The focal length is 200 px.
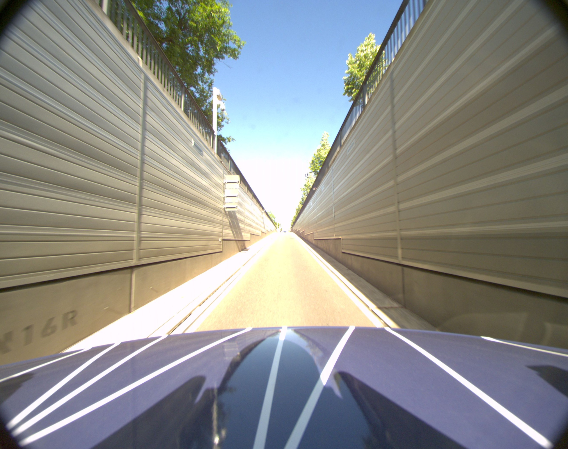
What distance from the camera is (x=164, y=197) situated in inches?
180

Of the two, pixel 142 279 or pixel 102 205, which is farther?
pixel 142 279

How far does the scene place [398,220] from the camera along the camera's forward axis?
3.60 m

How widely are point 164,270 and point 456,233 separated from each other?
5.36 metres

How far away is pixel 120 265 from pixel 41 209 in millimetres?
1371

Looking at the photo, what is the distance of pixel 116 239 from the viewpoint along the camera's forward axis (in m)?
3.29

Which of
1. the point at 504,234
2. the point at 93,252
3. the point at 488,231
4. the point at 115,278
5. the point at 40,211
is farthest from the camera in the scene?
the point at 115,278

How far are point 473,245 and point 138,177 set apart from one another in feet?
17.2

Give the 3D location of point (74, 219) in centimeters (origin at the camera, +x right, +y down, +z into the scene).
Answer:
(-278, -10, 263)

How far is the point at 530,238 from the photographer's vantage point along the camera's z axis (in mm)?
1687

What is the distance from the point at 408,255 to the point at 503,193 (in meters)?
1.71

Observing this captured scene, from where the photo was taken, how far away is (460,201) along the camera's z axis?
233cm

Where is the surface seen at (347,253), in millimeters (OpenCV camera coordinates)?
(2121, 907, 6740)

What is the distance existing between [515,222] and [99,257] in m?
5.02

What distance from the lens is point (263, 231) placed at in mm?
24907

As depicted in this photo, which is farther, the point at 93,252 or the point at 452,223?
the point at 93,252

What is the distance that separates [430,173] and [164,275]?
214 inches

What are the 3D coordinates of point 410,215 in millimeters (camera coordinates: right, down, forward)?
(2057, -182, 3266)

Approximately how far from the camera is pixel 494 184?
6.48ft

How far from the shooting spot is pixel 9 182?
6.62 ft

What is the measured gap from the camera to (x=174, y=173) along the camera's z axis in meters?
4.99

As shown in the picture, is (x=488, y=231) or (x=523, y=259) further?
(x=488, y=231)

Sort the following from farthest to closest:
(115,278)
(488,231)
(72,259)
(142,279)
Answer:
(142,279) > (115,278) > (72,259) > (488,231)
